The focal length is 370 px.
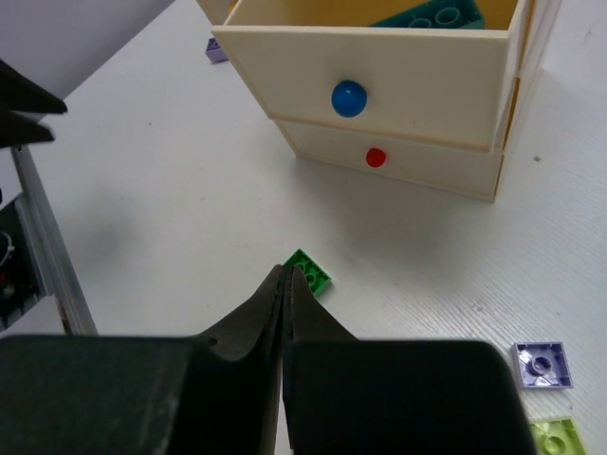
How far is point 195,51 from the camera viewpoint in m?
0.623

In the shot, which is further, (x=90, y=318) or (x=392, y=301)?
(x=90, y=318)

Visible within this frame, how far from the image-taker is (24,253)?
562 mm

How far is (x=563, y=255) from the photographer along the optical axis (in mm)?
311

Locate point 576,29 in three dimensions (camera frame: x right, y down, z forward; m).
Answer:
(0.290, -0.217, 0.392)

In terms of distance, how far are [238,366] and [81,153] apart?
701 mm

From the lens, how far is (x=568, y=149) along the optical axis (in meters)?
0.345

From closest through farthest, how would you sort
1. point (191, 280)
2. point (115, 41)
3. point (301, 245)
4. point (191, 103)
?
point (301, 245), point (191, 280), point (191, 103), point (115, 41)

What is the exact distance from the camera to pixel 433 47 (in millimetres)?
155

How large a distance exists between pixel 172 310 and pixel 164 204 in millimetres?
153

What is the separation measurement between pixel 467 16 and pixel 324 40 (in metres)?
0.099

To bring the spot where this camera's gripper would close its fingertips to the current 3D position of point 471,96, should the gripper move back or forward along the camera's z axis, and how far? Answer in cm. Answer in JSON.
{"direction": "forward", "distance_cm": 2.5}

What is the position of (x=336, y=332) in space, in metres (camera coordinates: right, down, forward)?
(0.007, 0.022, 0.084)

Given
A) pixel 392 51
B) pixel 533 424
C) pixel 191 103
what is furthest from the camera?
pixel 191 103

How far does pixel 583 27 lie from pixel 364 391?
516 millimetres

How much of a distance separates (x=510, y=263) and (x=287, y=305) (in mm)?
288

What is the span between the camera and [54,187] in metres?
0.608

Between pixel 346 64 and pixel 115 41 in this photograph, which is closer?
pixel 346 64

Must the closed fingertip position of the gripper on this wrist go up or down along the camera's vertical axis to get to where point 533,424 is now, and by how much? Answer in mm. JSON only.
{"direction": "down", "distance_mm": 121}

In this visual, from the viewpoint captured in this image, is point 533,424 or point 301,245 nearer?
point 533,424

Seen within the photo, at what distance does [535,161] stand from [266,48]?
285 mm

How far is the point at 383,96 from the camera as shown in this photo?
200 mm

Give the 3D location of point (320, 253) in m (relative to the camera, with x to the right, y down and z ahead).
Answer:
(0.017, 0.021, 0.391)

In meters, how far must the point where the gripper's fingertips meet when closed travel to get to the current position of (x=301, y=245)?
0.254

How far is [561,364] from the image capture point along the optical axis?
0.267 m

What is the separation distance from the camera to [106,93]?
668 millimetres

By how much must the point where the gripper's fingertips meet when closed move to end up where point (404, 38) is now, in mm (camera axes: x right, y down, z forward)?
(49, -99, 7)
